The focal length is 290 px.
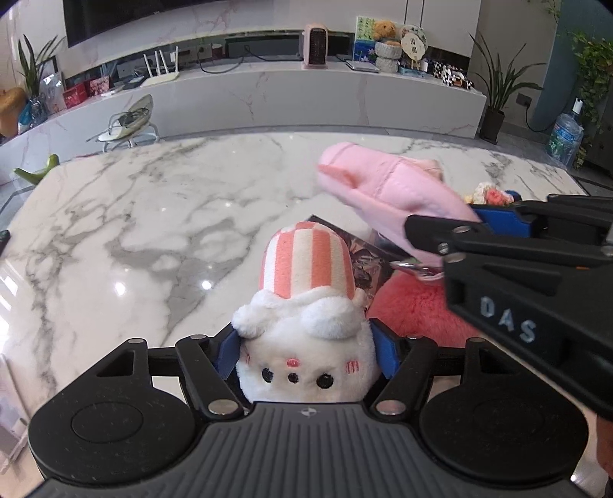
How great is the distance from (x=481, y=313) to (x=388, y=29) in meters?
1.618

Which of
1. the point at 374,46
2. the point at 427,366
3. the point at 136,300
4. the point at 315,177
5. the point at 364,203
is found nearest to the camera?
the point at 427,366

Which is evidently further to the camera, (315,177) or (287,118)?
(287,118)

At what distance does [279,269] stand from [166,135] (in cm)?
150.6

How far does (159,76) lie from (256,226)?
1460 millimetres

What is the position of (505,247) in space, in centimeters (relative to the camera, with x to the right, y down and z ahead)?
(6.2, -0.3, 7.4)

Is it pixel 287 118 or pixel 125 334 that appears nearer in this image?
pixel 125 334

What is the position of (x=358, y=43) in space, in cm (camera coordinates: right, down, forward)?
(27.2, -115.9, 122.2)

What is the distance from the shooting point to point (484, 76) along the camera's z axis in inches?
53.12

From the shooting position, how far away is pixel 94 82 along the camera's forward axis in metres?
1.126

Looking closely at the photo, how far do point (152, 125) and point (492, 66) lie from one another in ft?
6.390

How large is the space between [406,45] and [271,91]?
78.3cm

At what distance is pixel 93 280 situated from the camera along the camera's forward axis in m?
0.226

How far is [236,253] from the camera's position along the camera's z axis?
256 millimetres

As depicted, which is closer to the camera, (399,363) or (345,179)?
(399,363)

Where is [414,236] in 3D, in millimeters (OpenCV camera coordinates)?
(51, -9, 130)

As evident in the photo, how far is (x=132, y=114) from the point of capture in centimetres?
101.1

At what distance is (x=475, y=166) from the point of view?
0.396 metres

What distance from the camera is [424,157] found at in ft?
1.300

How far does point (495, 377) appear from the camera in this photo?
0.064 metres

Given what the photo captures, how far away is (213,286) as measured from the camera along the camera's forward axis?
0.231m

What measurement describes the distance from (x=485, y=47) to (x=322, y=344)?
2.031 metres

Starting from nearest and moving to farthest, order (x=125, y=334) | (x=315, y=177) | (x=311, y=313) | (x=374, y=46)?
1. (x=311, y=313)
2. (x=125, y=334)
3. (x=315, y=177)
4. (x=374, y=46)
